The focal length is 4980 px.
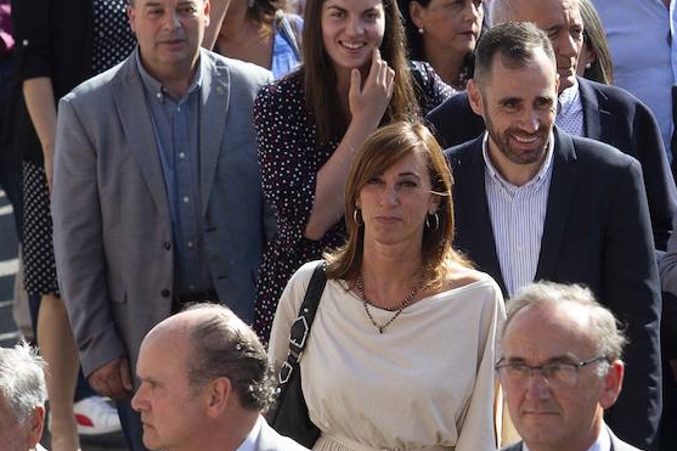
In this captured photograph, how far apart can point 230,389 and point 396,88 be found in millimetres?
4602

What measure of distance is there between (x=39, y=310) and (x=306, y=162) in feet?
9.19

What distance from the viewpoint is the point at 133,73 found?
16.5 m

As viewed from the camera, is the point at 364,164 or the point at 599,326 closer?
the point at 599,326

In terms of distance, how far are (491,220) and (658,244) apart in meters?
1.19

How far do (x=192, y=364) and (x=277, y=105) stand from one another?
4.78 metres

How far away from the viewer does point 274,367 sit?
1330 cm

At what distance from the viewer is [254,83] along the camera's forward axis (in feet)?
54.8

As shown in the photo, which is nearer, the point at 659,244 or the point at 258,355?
the point at 258,355

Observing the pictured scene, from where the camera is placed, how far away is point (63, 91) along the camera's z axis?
18.5 m

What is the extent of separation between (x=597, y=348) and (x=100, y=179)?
17.8ft

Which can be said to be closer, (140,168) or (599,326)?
(599,326)

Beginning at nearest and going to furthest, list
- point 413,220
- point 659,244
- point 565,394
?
point 565,394 → point 413,220 → point 659,244

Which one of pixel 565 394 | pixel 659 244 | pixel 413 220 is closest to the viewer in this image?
pixel 565 394

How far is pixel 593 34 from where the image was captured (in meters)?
16.6

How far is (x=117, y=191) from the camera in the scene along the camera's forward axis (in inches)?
646

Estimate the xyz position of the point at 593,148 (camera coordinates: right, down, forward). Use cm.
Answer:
(75, -22, 1454)

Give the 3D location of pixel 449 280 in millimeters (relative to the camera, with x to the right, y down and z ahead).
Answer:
(297, 147, 13379)

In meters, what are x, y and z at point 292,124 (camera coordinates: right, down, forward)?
(-0.15, -0.32, 15.92)

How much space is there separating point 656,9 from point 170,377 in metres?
6.78

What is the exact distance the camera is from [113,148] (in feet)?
53.8

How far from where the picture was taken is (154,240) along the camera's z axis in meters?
16.3

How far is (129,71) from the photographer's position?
54.3 feet
